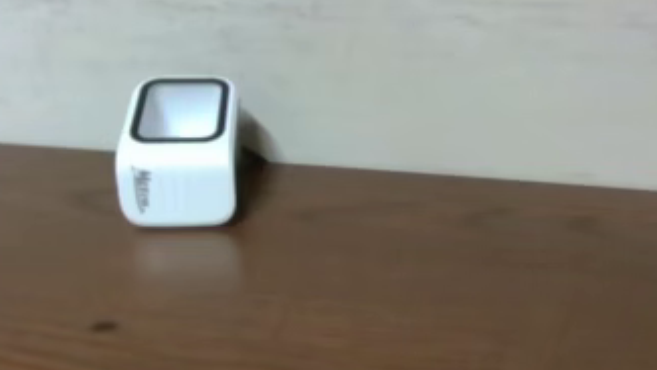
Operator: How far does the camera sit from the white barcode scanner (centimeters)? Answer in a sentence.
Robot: That's 48.0 centimeters.
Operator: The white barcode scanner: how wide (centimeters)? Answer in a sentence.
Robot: I'd estimate 8.6 centimeters.
